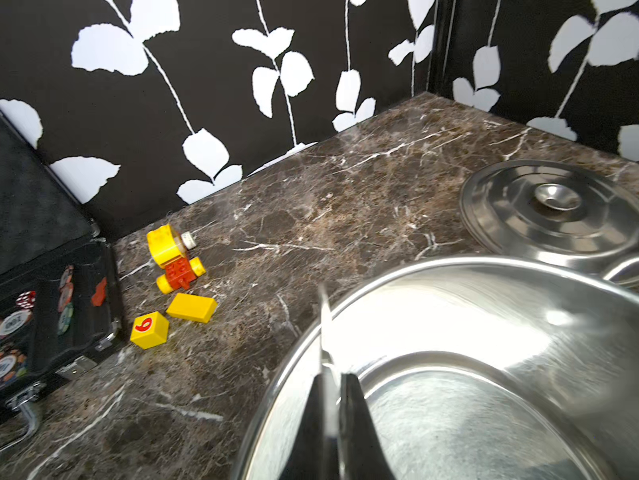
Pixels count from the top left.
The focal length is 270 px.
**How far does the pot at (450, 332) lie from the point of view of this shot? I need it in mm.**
Around 192 mm.

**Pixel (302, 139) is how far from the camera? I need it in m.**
Estimated at 0.635 m.

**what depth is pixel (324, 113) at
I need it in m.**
I'd estimate 0.631 m.

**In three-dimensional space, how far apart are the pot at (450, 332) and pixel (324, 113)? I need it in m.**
Around 0.565 m.

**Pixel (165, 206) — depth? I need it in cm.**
The depth is 54.4 cm.

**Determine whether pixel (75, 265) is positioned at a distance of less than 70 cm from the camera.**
yes

